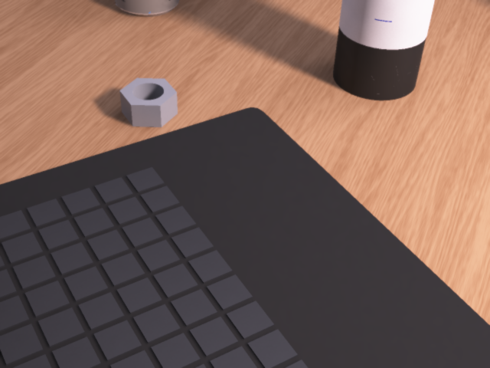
Is pixel 489,84 farther from the camera than pixel 76,184, or is it the other way around?
Of pixel 489,84 and pixel 76,184, the more remote from the camera is pixel 489,84.
In this picture, how far from the camera is pixel 65,225 (cm)?
From the viewpoint of this photo, pixel 65,225 is 36.6 centimeters away.
Pick the farther one: pixel 298,156 or pixel 283,300.
Of pixel 298,156 and pixel 283,300, the more distant from the viewpoint is pixel 298,156.
Please report the distance between the lens and the nut near 151,108. (in cm)
In this image, the depth of the nut near 151,108 is roughly 44.7 centimeters.
Which is at a greater distance from the camera, pixel 378,0 or pixel 210,228?
Measured from the camera, the farther of pixel 378,0 and pixel 210,228 is pixel 378,0.
